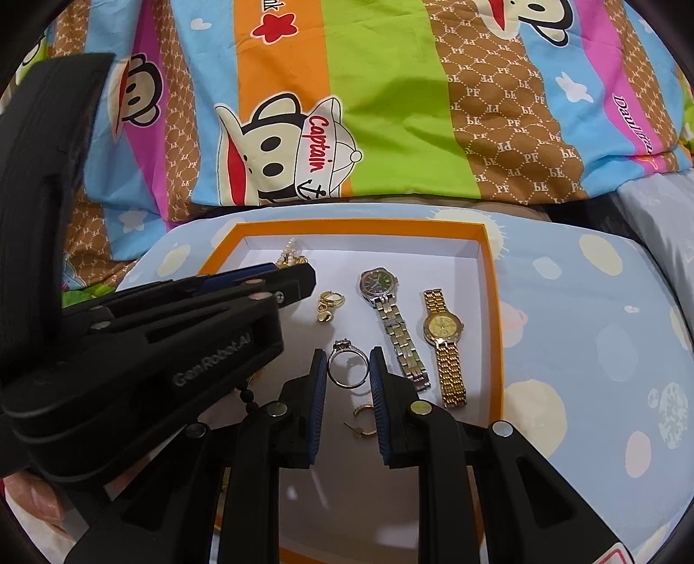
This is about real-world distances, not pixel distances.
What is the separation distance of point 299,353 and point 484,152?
0.287 m

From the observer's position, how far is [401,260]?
19.3 cm

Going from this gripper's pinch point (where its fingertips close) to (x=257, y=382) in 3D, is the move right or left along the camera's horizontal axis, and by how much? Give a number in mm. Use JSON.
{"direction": "left", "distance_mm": 57}

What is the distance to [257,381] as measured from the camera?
0.152 m

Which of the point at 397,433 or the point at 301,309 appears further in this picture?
the point at 301,309

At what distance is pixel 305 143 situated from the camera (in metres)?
0.309

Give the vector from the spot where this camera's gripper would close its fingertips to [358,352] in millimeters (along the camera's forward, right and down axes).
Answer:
(24, 5, -1)

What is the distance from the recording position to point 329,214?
238 millimetres

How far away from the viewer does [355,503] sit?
9.8 centimetres

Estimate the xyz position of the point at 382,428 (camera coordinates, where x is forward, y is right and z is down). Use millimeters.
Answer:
(74, 10, 41)

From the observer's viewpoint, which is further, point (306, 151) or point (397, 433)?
point (306, 151)

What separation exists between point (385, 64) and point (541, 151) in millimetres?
211

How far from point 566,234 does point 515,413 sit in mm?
173

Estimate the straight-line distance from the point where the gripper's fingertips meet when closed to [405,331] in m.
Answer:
0.040

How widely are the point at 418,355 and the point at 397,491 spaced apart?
75mm

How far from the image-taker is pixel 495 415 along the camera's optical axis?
3.65 inches

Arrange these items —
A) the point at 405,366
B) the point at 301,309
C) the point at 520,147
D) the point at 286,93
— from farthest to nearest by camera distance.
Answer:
the point at 286,93 → the point at 520,147 → the point at 301,309 → the point at 405,366

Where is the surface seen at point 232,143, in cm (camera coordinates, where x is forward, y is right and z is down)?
(32.0, -16.8, -21.4)

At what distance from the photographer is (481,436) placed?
65 mm

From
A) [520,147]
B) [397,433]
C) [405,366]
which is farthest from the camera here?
[520,147]

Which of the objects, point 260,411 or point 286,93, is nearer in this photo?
point 260,411

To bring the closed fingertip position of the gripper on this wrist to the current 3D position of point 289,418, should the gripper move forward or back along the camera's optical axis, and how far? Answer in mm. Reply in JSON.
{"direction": "back", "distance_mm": 56}

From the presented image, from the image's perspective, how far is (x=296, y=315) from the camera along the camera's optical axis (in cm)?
18.1

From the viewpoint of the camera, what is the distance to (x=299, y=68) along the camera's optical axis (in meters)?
0.264

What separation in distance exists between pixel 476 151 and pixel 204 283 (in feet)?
0.997

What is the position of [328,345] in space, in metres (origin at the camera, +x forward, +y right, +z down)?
(0.161, -0.012, 0.032)

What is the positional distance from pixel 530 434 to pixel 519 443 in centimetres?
7.0
